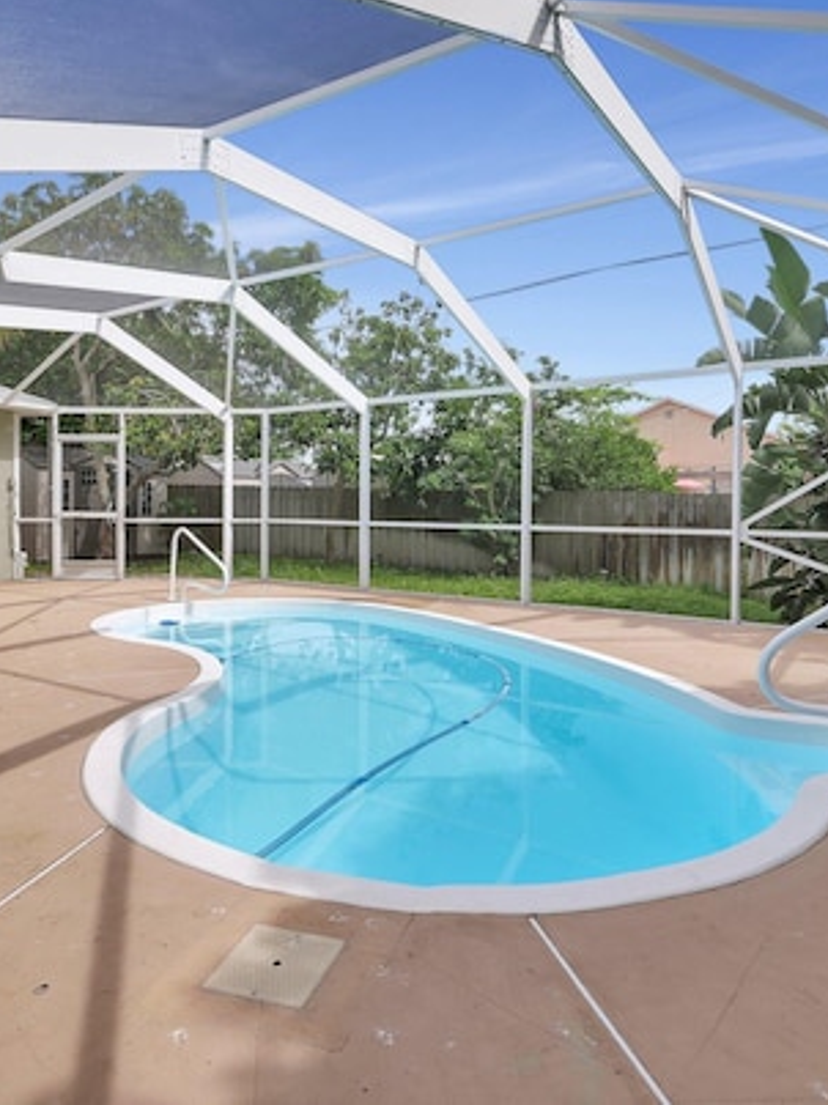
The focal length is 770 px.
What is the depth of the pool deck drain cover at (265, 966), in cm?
211.9
